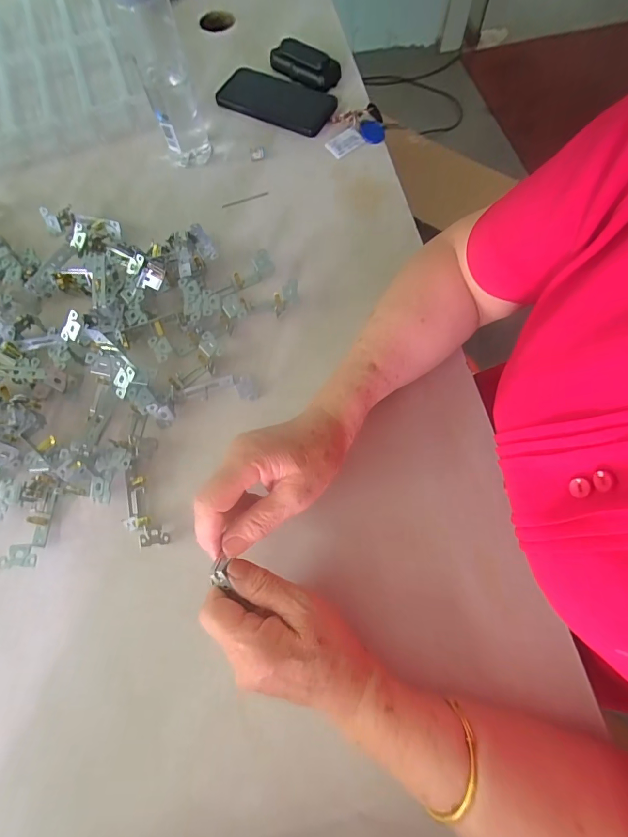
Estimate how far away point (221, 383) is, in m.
0.39
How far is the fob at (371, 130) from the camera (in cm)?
52.0
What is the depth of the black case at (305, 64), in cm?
54.0
